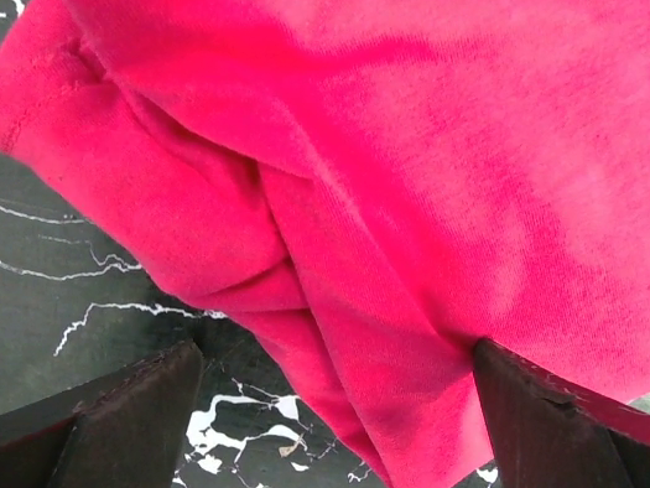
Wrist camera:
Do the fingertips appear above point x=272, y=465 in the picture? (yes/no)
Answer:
yes
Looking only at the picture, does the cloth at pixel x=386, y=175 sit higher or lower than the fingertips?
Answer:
higher
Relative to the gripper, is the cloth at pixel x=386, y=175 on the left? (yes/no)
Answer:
no
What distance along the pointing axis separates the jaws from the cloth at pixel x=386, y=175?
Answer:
1.7 centimetres
